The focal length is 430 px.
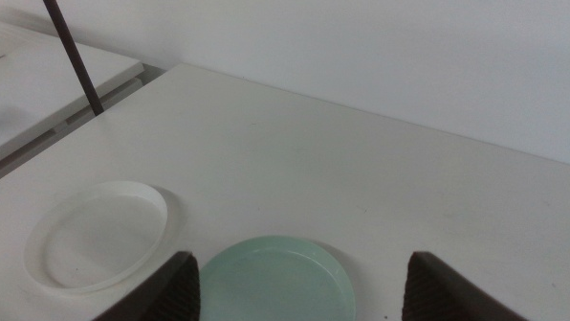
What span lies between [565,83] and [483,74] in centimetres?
9.9

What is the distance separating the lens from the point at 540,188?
58.3 cm

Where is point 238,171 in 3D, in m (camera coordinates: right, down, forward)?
(-0.070, 0.016, 0.651)

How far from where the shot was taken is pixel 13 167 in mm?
797

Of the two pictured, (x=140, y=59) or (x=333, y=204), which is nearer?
(x=333, y=204)

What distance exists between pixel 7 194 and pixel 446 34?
70.0cm

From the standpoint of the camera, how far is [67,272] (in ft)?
1.791

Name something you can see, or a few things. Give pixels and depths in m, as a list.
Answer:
- dark thin pole [70,51]: 0.749 m
- white bowl [99,233]: 0.591 m
- green bowl [275,285]: 0.497 m

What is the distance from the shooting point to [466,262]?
508 mm

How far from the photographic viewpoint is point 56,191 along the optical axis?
670mm

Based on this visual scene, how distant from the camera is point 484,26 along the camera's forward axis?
1.869 feet

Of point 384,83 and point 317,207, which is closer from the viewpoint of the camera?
point 317,207

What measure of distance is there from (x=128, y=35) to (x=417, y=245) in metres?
0.833

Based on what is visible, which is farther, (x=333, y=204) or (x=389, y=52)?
(x=389, y=52)

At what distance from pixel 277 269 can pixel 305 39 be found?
408 millimetres

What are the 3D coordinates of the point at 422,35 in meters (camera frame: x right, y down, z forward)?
(0.196, -0.178, 0.625)

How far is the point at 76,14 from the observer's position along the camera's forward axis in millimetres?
1100

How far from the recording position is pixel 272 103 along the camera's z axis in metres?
0.789
